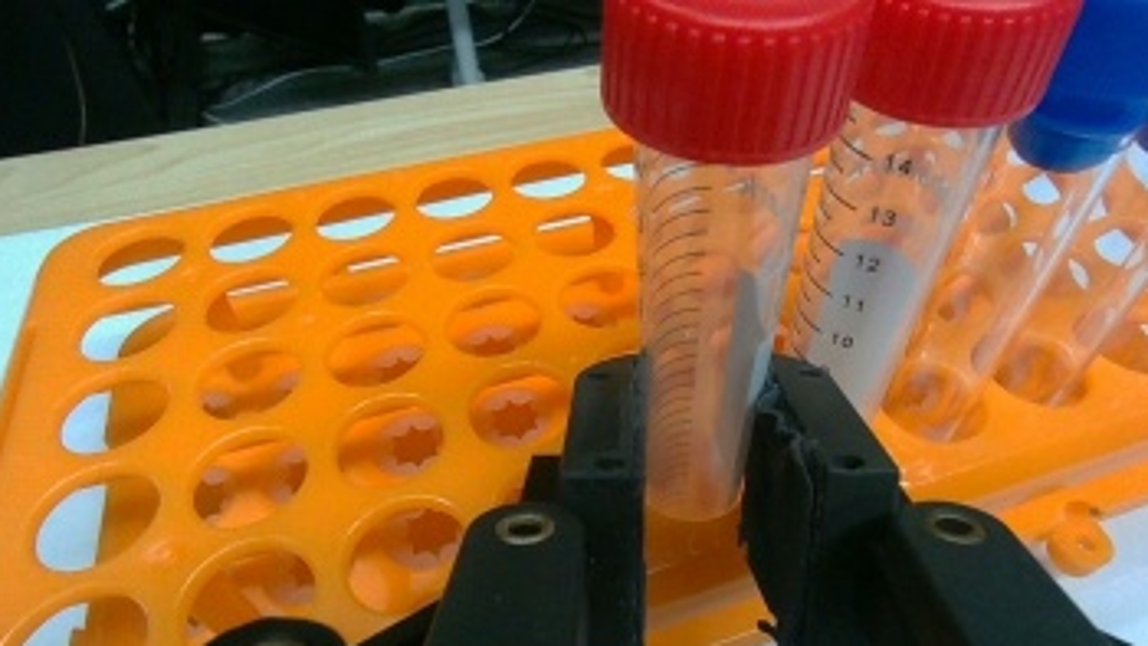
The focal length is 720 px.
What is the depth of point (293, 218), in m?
0.16
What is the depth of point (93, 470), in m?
0.12
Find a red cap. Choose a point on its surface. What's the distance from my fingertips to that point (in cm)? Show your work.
Where the fingertips would meet: pixel (690, 442), depth ≈ 11.4 cm
Red cap: pixel (729, 73), depth ≈ 4.5 cm
Forward = object depth - fingertip depth = 4.5 - 11.4 = -6.9 cm
Right of the fingertips ≈ -0.3 cm
Down from the fingertips ≈ -2.8 cm
Total distance = √(forward² + right² + down²) = √((-6.9)² + (-0.3)² + (-2.8)²) = 7.5 cm
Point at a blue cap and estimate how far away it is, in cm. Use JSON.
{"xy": [1133, 37], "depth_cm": 7.1}
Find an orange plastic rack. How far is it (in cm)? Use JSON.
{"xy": [303, 352], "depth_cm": 13.5}
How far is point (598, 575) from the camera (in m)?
0.08
